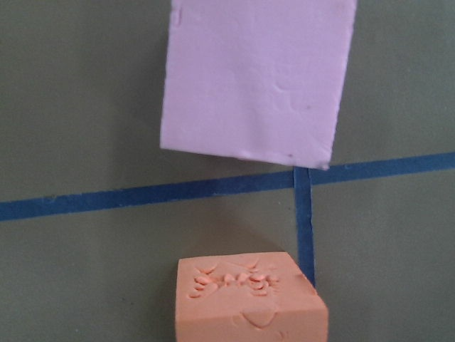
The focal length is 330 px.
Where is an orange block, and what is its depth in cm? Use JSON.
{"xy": [250, 297], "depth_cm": 14.2}
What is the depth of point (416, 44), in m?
0.187
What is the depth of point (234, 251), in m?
0.192
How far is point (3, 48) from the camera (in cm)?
16.1
